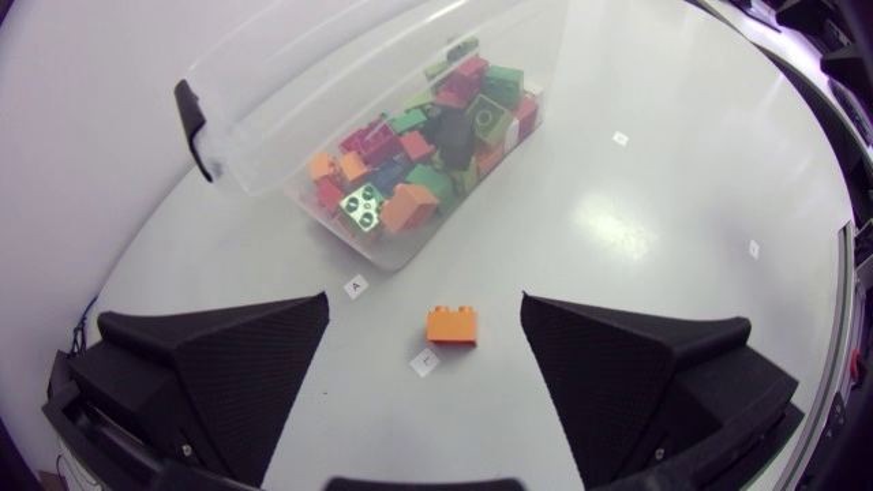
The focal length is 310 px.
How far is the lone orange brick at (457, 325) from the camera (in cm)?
19.8
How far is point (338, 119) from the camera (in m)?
0.093
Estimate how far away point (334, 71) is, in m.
0.250
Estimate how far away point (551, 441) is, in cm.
16.0
